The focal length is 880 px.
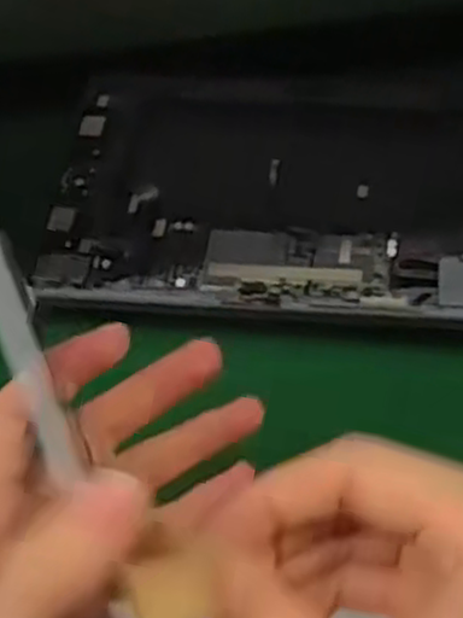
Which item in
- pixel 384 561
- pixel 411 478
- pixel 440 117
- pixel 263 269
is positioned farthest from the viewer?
pixel 440 117

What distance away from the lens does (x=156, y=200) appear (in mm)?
479

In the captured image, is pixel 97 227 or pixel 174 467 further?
pixel 97 227

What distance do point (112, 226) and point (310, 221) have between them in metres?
0.10

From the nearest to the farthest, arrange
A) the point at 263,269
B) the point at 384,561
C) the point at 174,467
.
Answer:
1. the point at 384,561
2. the point at 174,467
3. the point at 263,269

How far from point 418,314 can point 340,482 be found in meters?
0.20

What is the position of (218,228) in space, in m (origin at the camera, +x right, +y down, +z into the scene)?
(-0.006, -0.040, 0.462)

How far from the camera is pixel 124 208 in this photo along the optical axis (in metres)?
0.48

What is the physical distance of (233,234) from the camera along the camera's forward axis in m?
0.46

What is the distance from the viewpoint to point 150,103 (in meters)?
0.53

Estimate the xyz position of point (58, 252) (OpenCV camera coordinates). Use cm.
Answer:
(-8.8, -2.8, 46.1)

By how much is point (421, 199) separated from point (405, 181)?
1.6 centimetres

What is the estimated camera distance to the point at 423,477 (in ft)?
0.70

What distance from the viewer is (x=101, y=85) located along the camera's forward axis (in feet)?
1.77

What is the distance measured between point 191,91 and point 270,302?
17.4cm

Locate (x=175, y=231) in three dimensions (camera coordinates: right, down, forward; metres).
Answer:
(-0.029, -0.039, 0.465)

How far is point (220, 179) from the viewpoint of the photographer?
482 millimetres

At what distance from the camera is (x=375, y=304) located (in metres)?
0.42

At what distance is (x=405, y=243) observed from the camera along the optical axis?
1.452 feet

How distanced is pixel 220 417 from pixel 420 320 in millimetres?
145

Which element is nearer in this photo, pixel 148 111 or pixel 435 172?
pixel 435 172

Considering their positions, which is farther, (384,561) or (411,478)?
(384,561)

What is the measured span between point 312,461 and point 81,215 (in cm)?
28.1
